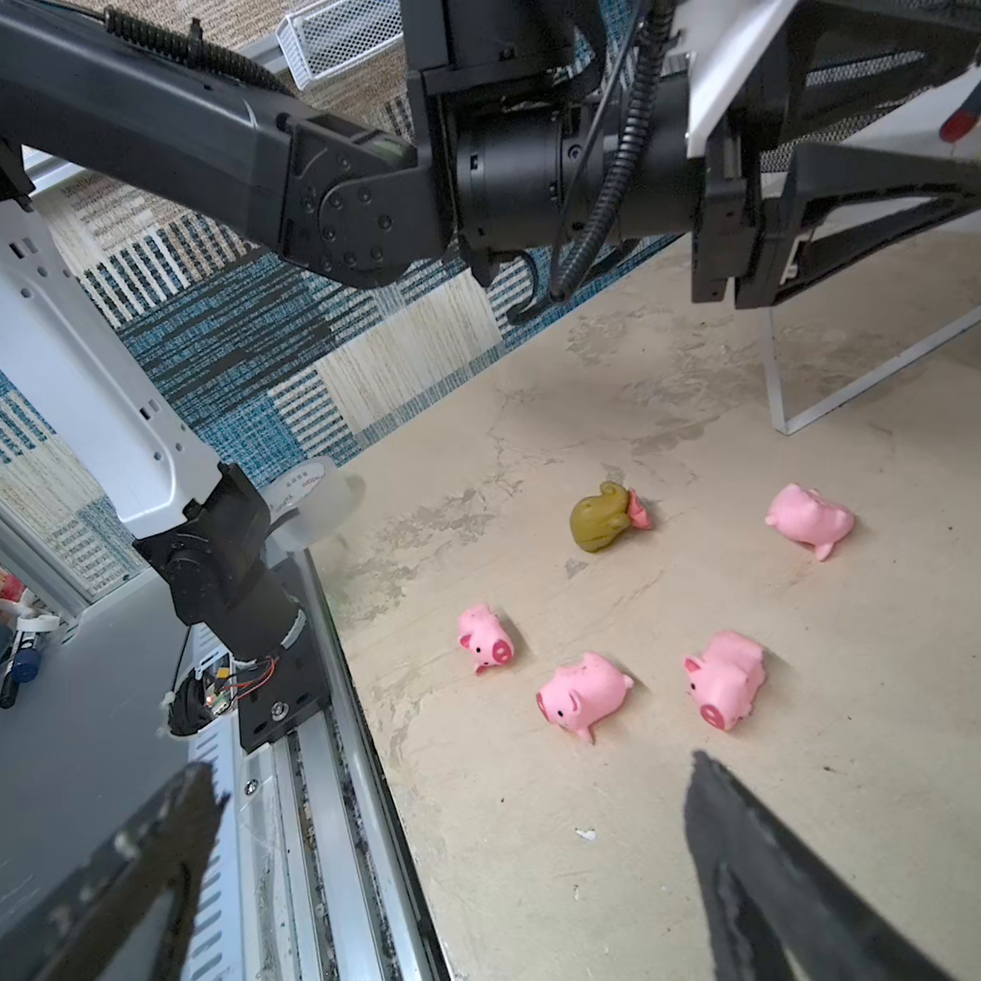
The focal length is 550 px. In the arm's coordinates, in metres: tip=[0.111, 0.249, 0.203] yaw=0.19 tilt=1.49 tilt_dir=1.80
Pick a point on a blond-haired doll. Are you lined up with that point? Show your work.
Blond-haired doll: at (602, 513)
Going straight down, the gripper lands: below the picture
Gap right in the picture ≈ 0.049 m
Gap up in the picture ≈ 0.258 m
Picture right, in the arm's axes = (cos(yaw), sin(yaw)) = (cos(0.19), sin(0.19)) = (0.982, 0.189)
Picture up, in the arm's axes = (-sin(yaw), cos(yaw)) = (-0.189, 0.982)
Move = gap right × picture right + gap up × picture up = 0.049 × (0.982, 0.189) + 0.258 × (-0.189, 0.982) = (-0.001, 0.263) m
New position = tip + move = (0.111, 0.249) + (-0.001, 0.263) = (0.110, 0.512) m
Distance to move = √((-0.001)² + 0.263²) = 0.263 m
Lined up (within 0.02 m)? 0.263 ≥ 0.02, so no
